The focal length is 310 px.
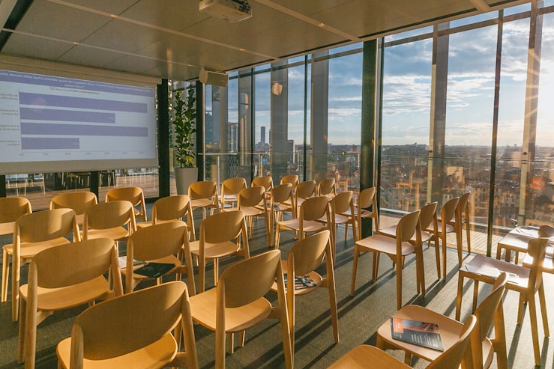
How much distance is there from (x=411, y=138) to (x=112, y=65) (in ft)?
18.3

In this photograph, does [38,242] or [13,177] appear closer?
[38,242]

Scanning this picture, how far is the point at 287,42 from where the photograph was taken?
4.64m

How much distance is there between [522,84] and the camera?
358 centimetres

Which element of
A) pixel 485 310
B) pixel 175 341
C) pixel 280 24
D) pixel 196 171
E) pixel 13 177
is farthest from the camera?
pixel 196 171

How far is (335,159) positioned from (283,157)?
4.42ft

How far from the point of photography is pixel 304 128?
20.1 feet

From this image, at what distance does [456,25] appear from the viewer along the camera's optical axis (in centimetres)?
405

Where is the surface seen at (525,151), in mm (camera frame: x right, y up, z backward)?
(3028, 407, -3650)

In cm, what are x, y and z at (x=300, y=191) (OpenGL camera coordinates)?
(35, -9, -455)

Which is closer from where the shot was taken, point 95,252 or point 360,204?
point 95,252

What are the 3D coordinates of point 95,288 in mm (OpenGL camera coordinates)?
(-1154, -659, -2108)

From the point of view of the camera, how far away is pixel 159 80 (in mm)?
7169

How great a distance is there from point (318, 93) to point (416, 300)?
413 cm

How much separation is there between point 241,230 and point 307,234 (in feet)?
5.24

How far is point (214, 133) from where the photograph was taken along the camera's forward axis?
7.73 m

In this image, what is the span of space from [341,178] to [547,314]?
3429 millimetres

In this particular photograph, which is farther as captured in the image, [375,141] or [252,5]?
[375,141]

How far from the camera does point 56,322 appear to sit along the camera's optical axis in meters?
2.69

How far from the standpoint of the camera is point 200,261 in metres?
2.57

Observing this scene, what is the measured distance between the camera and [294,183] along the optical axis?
17.6 feet

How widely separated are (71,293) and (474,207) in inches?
173

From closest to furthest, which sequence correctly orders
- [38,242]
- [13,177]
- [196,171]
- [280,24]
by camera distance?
[38,242], [280,24], [13,177], [196,171]
